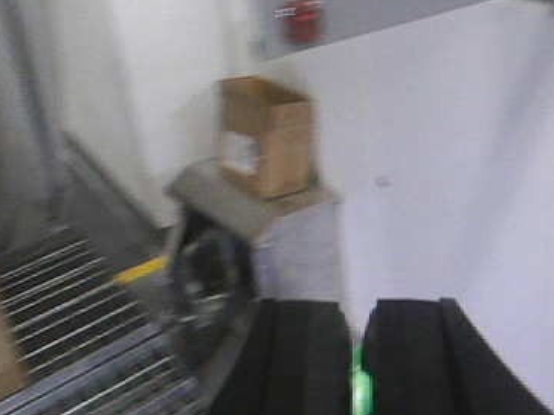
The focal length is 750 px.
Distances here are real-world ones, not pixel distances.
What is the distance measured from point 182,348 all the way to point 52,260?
0.40 m

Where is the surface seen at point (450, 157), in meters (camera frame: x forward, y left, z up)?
(1.134, -0.266, 0.075)

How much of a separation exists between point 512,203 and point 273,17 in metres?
0.55

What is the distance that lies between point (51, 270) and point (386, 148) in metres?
0.83

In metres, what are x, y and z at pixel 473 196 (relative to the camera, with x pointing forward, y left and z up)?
(1.119, -0.297, 0.016)

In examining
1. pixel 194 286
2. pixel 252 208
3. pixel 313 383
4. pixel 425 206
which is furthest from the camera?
pixel 194 286

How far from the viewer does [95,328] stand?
151.8 centimetres

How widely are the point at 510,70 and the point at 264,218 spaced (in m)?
0.64

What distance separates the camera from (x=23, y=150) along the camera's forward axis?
1787 mm

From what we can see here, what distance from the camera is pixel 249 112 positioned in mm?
1485

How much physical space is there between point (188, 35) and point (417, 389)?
5.696 ft

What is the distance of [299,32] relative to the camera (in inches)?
25.96

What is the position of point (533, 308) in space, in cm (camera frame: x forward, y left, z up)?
(109.7, -37.8, -15.1)

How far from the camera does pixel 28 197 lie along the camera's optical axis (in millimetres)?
1842

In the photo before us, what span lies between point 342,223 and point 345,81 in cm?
34.0

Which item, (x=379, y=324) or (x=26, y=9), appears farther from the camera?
(x=26, y=9)

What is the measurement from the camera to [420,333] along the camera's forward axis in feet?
0.36

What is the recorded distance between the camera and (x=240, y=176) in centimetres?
155.5

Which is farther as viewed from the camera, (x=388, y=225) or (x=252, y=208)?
(x=252, y=208)

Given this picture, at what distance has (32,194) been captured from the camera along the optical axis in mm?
1845

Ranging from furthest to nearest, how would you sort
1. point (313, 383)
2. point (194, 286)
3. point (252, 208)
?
point (194, 286), point (252, 208), point (313, 383)

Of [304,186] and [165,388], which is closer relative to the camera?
[165,388]

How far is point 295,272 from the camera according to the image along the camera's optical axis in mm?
1543
